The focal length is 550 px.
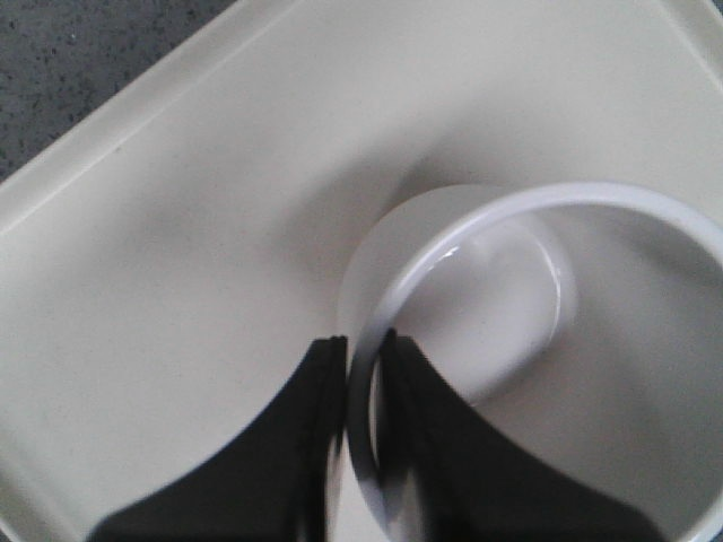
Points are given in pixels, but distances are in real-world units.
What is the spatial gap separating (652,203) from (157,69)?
0.512 ft

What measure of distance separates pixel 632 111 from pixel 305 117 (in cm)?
12.2

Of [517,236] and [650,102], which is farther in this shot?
[650,102]

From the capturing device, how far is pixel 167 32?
0.20m

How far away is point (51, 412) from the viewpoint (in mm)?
193

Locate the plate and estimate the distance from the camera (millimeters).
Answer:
[170, 247], 197 millimeters

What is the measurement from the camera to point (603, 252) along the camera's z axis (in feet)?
0.54

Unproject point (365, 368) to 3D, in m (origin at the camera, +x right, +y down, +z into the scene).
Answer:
(0.001, 0.023, 0.106)

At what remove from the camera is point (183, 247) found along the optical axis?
0.646ft

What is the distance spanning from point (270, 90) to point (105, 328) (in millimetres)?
102

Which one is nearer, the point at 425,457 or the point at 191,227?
the point at 425,457

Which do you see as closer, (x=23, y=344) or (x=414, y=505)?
(x=414, y=505)

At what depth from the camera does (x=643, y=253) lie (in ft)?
0.48

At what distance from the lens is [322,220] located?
0.661 ft

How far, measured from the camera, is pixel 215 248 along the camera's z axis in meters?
0.20

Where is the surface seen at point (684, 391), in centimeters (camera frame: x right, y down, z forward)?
(8.1, 3.7, 14.1)

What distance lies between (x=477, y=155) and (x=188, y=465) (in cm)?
15.3

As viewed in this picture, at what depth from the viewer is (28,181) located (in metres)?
0.18
